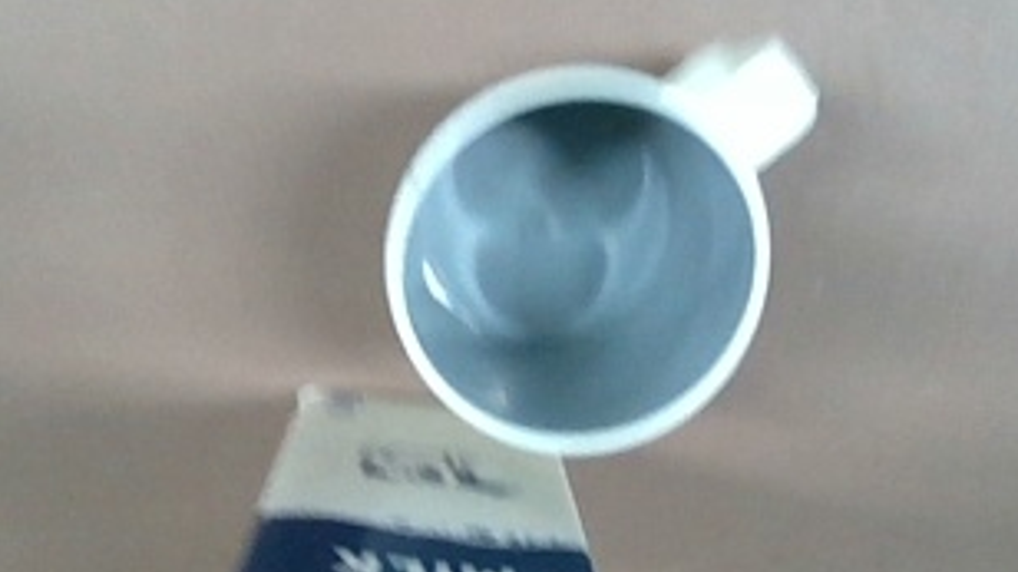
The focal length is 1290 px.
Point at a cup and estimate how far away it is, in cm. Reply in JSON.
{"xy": [580, 216], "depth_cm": 36.9}
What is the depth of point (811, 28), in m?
0.362
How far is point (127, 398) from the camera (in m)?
0.377
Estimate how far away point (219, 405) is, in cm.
37.8
